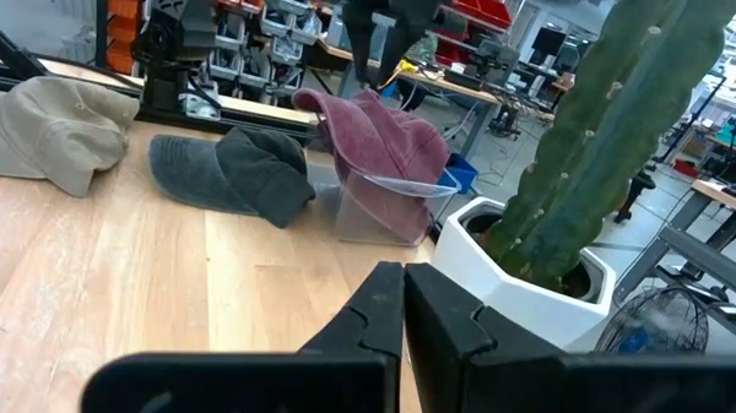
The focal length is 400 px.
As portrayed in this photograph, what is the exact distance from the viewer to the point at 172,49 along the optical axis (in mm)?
532

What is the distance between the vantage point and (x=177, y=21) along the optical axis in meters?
0.507

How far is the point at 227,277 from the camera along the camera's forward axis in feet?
1.201

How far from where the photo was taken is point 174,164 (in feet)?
1.466

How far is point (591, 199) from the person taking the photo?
27.0 centimetres

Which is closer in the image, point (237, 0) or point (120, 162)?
point (120, 162)

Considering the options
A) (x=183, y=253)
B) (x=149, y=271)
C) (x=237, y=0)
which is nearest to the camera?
(x=149, y=271)

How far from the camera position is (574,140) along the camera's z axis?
265 mm

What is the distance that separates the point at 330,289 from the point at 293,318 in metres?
0.057

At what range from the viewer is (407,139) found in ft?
1.700

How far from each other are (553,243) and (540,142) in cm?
7.3

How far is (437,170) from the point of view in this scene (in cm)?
51.2

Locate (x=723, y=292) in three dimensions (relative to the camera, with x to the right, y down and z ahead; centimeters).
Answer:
(200.6, 48.5, 225.4)

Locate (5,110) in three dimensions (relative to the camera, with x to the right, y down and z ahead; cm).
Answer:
(-35.7, -9.4, 38.6)

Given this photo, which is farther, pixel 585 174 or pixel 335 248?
pixel 335 248

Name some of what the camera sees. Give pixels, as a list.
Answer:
- clear bin [380, 206]

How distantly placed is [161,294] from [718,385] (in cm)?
35.6

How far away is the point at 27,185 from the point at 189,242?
163mm
